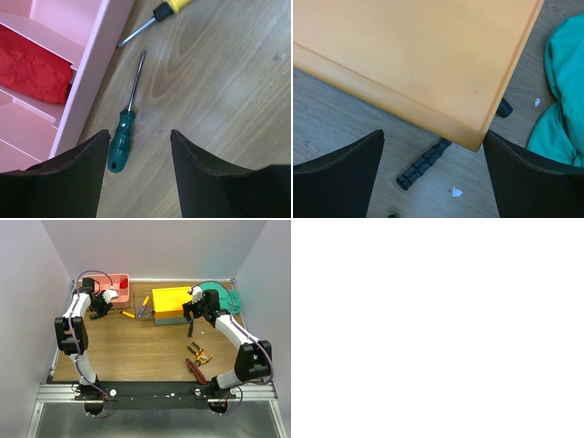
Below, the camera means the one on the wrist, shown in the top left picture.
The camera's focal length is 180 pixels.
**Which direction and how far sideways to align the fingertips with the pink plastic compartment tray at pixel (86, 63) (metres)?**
Looks like 0.038 meters left.

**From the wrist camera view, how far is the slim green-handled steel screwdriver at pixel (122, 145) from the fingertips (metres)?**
About 0.080 meters.

